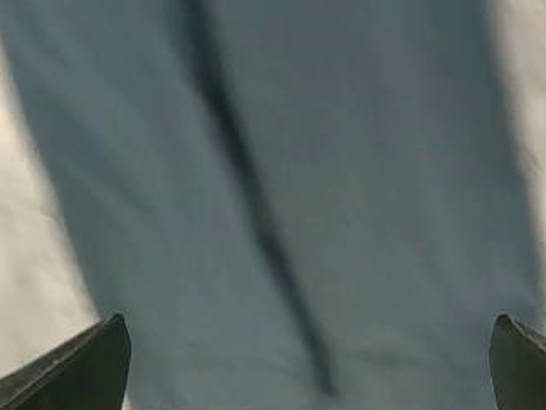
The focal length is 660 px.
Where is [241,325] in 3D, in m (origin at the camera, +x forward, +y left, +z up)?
(0.306, 0.015, -0.056)

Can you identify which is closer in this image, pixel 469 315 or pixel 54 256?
pixel 469 315

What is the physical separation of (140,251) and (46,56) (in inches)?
3.92

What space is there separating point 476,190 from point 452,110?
2.9 centimetres

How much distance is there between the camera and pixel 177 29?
26.9 centimetres

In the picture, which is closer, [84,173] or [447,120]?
[447,120]

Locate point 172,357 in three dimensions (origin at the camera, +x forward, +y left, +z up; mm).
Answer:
(338, 52, -78)

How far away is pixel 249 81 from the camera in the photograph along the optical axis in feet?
0.853

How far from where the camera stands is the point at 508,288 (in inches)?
9.13

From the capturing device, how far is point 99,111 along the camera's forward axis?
307 mm

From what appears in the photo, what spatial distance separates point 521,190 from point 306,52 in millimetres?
91

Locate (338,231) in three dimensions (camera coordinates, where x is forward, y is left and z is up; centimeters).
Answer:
(26.1, -2.6, -1.1)

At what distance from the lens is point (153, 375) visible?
350mm

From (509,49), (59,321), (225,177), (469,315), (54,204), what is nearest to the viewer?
(509,49)

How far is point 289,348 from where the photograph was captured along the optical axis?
29.5 centimetres

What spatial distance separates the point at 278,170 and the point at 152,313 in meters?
0.116

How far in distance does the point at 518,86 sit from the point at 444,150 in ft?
0.109

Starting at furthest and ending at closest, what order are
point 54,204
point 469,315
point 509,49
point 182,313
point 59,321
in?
1. point 59,321
2. point 54,204
3. point 182,313
4. point 469,315
5. point 509,49

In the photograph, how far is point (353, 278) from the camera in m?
0.265

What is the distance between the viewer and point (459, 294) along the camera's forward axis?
0.797 ft

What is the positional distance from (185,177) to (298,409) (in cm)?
12.0

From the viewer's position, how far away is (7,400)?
98mm

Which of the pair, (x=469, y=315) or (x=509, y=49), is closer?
(x=509, y=49)
